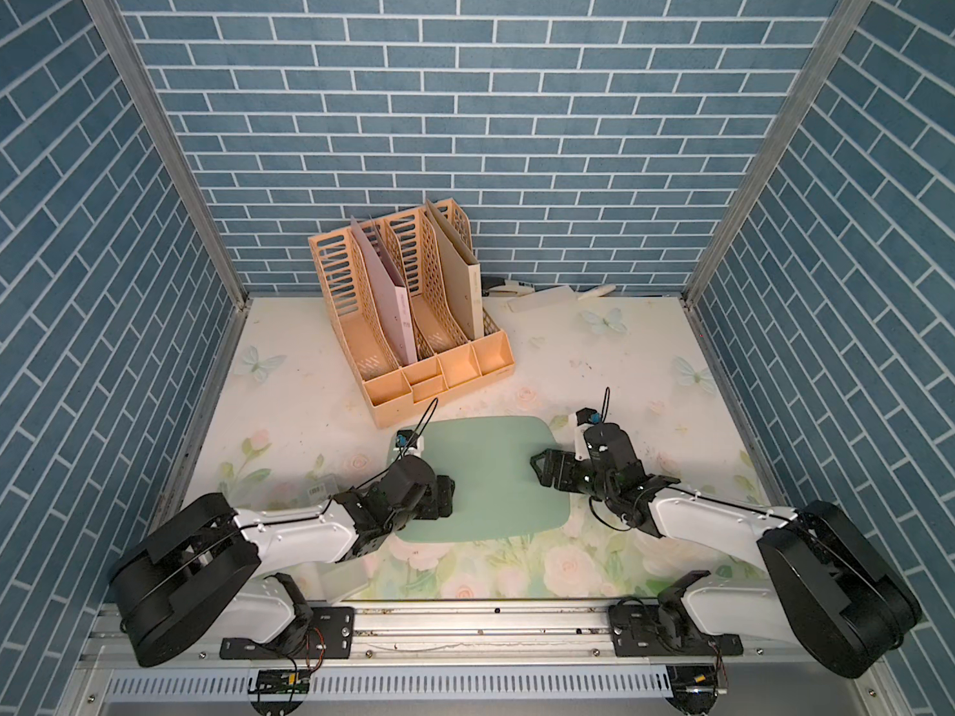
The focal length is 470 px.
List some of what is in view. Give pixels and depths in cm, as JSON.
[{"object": "peach plastic file organizer", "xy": [402, 288], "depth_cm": 82.4}, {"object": "beige folder", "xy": [464, 274], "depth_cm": 88.0}, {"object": "pink folder", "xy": [392, 295], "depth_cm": 83.1}]
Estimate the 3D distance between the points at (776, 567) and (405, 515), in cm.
46.6
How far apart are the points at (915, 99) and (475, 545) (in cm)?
95.9
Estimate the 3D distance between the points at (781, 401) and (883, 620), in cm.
60.2
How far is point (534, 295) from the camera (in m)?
1.234
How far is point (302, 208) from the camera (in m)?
1.072
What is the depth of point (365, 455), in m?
0.957
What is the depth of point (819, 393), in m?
0.852
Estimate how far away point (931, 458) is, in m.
0.656
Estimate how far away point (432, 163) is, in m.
0.988
